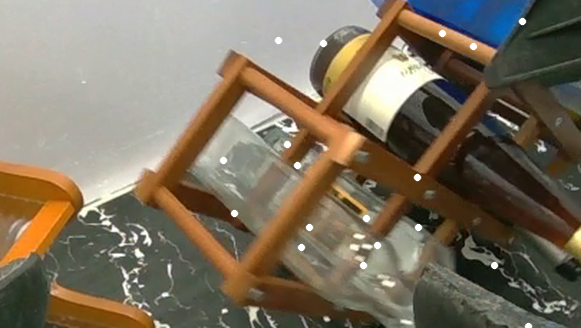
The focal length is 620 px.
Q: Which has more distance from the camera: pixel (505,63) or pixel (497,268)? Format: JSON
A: {"answer": "pixel (497,268)"}
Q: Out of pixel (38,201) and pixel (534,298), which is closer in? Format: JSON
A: {"answer": "pixel (38,201)"}
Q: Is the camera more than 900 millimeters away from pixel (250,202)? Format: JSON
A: {"answer": false}
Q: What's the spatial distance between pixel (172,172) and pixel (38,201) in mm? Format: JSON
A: {"answer_mm": 106}
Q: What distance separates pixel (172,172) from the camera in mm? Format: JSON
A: {"answer_mm": 399}
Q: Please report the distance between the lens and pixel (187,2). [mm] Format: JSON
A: {"answer_mm": 643}
